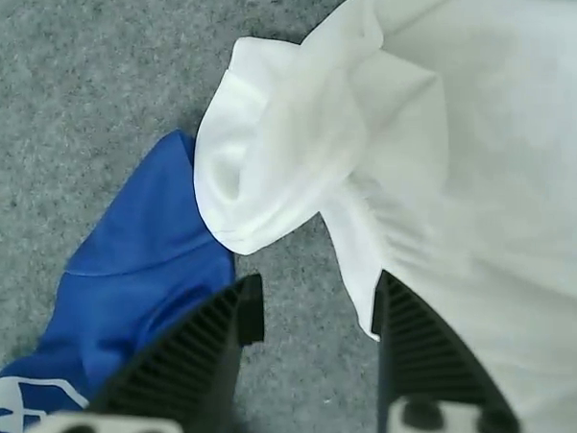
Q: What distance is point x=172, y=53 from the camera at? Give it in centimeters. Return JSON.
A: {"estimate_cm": 24.4}
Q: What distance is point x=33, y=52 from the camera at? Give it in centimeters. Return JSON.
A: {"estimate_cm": 26.1}
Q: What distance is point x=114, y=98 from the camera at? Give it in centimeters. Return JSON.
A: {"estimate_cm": 25.2}
